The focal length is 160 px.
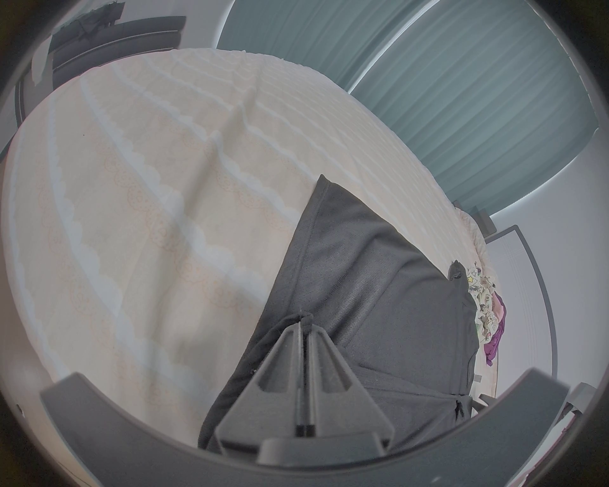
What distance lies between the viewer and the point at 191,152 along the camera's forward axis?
0.421 feet

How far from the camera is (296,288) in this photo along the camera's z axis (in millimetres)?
124

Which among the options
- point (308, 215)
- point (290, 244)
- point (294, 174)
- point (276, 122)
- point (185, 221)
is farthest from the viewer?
point (276, 122)

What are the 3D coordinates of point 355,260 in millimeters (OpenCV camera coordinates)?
(53, 16, 165)

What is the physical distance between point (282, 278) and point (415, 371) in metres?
0.199

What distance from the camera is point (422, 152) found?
1120mm

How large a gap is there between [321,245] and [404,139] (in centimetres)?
155.8

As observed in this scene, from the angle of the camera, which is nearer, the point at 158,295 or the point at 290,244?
the point at 158,295

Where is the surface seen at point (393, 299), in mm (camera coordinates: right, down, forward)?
(108, 67, 179)

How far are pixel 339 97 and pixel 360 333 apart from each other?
0.864 metres

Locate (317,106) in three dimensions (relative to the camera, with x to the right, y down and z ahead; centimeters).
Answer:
(3.8, -35.9, 35.3)

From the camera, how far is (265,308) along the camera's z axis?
10.8 cm

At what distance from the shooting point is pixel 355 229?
181 mm

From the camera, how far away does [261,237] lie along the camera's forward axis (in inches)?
5.21

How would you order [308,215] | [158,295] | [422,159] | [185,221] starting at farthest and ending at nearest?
[422,159]
[308,215]
[185,221]
[158,295]

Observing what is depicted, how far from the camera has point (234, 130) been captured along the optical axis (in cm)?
16.4

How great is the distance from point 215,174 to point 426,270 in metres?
0.339

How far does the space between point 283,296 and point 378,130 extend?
80.9 cm

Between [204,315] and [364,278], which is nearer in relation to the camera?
[204,315]

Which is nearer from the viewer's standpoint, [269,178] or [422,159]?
[269,178]

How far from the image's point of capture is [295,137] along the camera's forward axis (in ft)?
0.732

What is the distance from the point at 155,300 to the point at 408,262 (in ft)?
0.935

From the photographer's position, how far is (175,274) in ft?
0.292
